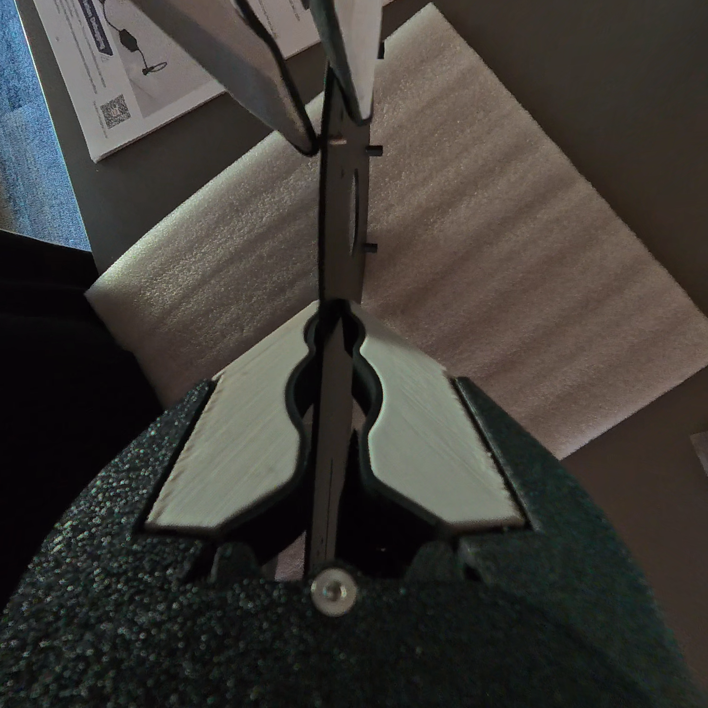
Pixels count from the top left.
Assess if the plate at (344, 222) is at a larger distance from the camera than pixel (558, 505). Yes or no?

yes

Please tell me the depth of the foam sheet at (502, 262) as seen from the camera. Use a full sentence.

The depth at the foam sheet at (502, 262) is 24.4 cm.

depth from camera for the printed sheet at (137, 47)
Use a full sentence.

Measured from the camera, the printed sheet at (137, 47) is 27.8 cm away.

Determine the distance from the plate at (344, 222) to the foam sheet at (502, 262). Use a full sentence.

The 3D distance between the plate at (344, 222) and the foam sheet at (502, 262) comes to 14.7 cm.

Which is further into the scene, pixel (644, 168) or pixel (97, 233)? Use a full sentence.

From the camera's viewpoint, the farther of pixel (644, 168) and pixel (97, 233) is pixel (97, 233).

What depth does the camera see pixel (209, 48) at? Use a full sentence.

Pixel (209, 48) lies at roughly 7.9 cm from the camera.

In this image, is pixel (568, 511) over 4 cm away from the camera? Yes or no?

yes

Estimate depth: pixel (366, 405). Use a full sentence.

The depth at pixel (366, 405) is 10.4 cm.

